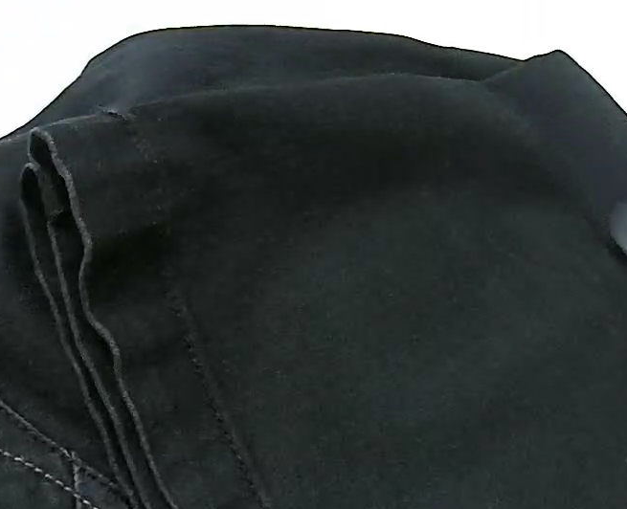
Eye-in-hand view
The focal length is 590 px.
Prompt: In three-dimensional space, how far apart are the surface at (51, 365) and the surface at (18, 395)? Answer in mm.
Response: ~12 mm

Prompt: Give me the range from the camera to the surface at (51, 365). Answer in mm.
Response: ~140 mm

Prompt: Tell me how far into the scene the surface at (18, 395) sits, measured from the camera. Answer in mm.
Response: ~137 mm

Prompt: Tell me the distance between the surface at (81, 409) and the surface at (60, 455). Answer in mm.
Response: ~13 mm

Prompt: The surface at (81, 409) is how far from the camera? Answer in mm.
Response: ~135 mm

Prompt: What's the camera's distance to the surface at (60, 455)? Answer in mm.
Response: ~130 mm

